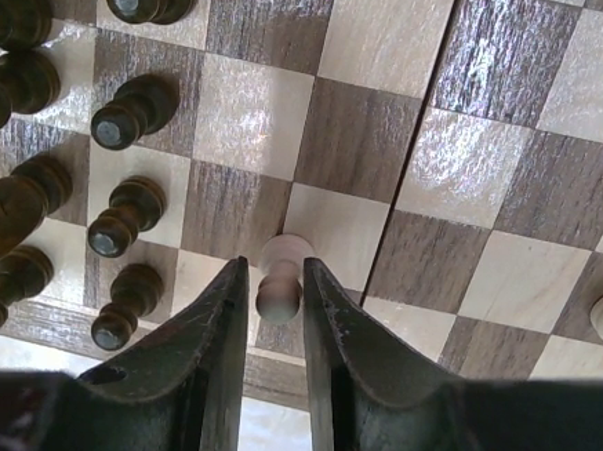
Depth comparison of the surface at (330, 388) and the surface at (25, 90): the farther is the surface at (25, 90).
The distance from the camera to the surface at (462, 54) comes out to 5.2 inches.
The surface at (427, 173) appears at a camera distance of 5.8 inches.
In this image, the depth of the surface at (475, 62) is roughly 5.2 inches.
